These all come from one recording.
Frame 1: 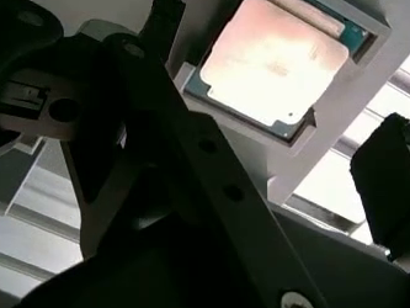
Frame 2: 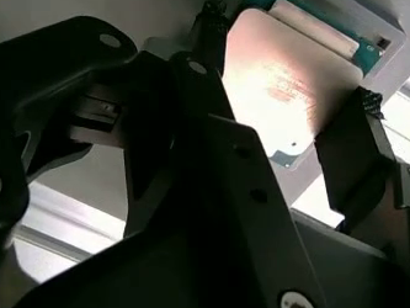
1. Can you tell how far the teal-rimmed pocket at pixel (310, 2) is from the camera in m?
0.143
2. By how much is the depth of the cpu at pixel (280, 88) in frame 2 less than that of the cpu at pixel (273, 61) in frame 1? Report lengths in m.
0.026
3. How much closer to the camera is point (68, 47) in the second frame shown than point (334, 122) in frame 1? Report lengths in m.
0.101
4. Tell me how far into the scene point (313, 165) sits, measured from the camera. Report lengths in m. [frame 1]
0.215
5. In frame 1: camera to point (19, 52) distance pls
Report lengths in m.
0.092
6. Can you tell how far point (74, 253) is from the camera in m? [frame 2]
0.252
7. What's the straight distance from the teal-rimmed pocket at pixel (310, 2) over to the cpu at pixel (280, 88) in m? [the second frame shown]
0.028
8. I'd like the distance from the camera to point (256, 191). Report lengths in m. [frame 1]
0.081
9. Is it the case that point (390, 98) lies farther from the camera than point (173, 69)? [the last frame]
yep
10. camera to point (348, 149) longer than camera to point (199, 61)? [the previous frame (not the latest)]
yep
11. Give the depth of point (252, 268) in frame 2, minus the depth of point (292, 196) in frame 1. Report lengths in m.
-0.174
